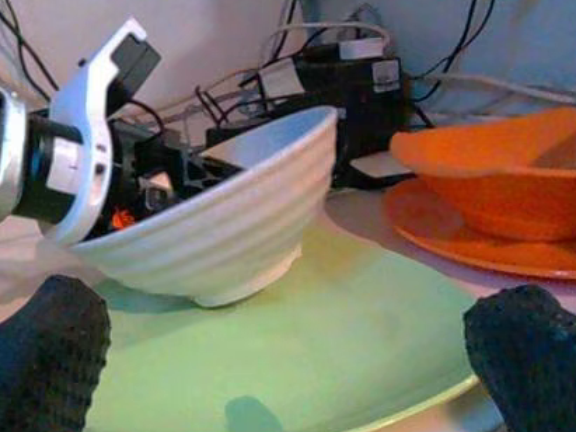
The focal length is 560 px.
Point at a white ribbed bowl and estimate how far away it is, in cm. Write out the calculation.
Pixel: (216, 248)
Edges: (137, 288), (334, 151)
Size in pixels = sqrt((334 - 137)^2 + (288 - 151)^2) = 240 px
Actual size ≈ 11.9 cm
Depth = focal length * actual size / size in pixels = 560 * 11.9 / 240 = 27.8 cm
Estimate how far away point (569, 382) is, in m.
0.074
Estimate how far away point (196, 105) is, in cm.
76.2
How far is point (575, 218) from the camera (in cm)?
32.0
